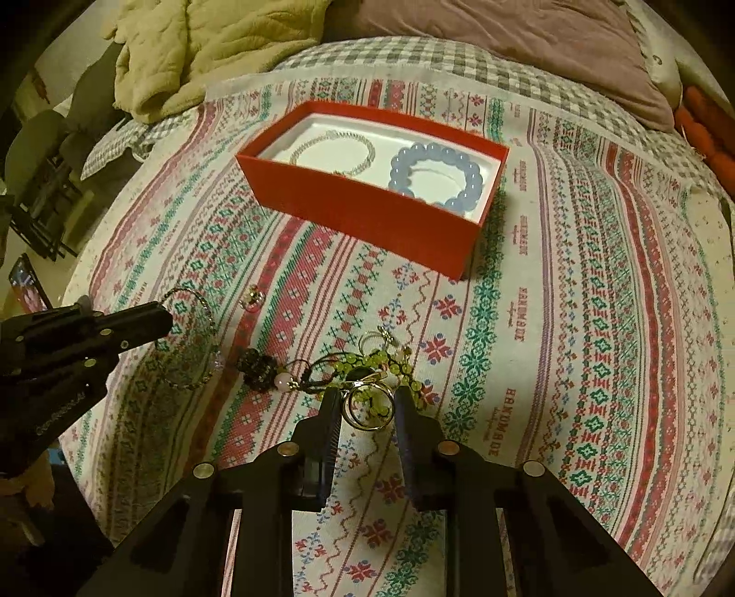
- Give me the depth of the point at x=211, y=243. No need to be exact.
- 20 centimeters.
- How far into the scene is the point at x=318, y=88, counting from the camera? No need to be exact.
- 27 centimeters.
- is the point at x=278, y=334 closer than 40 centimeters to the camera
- Yes.
